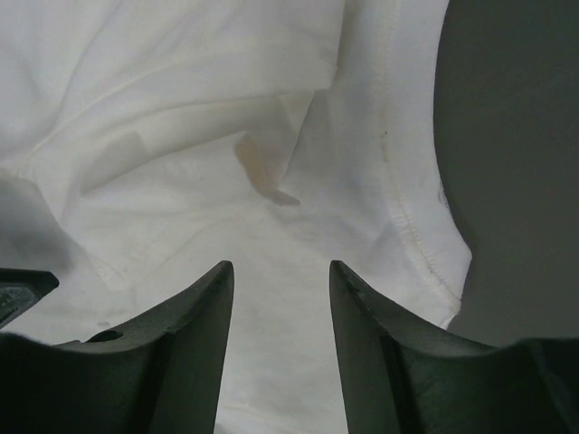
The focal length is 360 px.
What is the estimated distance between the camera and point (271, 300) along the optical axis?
227 millimetres

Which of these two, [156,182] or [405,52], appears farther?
[156,182]

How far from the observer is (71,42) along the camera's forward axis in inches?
7.75

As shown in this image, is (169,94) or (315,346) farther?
(315,346)

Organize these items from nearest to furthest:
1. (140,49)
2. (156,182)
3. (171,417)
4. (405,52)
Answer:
(171,417), (405,52), (140,49), (156,182)

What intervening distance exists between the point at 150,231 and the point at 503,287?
0.213 m

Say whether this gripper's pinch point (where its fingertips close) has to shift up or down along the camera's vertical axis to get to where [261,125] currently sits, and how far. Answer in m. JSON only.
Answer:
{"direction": "up", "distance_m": 0.070}

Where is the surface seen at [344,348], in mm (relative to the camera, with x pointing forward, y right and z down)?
(114, 18, 42)

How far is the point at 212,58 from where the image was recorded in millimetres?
176

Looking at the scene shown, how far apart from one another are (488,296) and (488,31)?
0.423ft

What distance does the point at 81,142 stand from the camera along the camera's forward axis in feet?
0.723

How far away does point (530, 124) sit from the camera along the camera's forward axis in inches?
6.06

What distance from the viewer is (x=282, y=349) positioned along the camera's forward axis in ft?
0.787

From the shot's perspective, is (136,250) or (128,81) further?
(136,250)

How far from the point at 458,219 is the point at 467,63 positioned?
0.072 metres

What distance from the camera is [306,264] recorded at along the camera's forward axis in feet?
0.686

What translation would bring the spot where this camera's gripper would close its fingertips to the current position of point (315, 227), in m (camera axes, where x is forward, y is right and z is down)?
(0.051, 0.018, -0.016)

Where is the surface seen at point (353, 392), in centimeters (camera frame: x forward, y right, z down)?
(10.0, 1.8, 4.9)

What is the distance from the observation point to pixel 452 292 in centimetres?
18.3

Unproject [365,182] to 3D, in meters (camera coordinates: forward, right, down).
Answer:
(0.181, 0.039, -0.019)

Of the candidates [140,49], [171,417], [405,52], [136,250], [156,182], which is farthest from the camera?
[136,250]

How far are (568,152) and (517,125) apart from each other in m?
0.025

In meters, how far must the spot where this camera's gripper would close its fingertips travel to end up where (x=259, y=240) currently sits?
0.067

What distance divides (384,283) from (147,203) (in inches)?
6.06

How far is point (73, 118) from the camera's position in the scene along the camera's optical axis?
21.5cm

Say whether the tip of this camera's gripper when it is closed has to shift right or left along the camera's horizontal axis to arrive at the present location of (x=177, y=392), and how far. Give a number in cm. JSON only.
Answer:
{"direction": "left", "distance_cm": 1.9}

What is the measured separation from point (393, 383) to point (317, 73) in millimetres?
140
